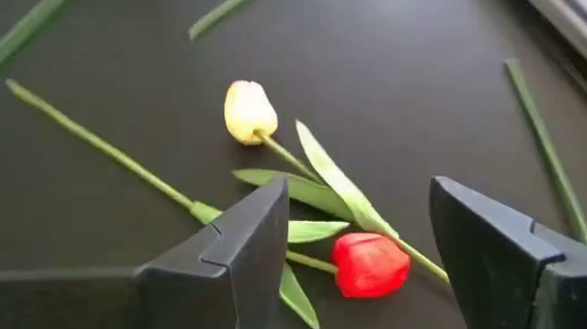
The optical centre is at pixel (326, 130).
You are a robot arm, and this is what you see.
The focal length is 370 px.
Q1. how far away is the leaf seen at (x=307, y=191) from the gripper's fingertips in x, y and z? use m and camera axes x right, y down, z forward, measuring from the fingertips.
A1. (-0.028, 0.023, 0.137)

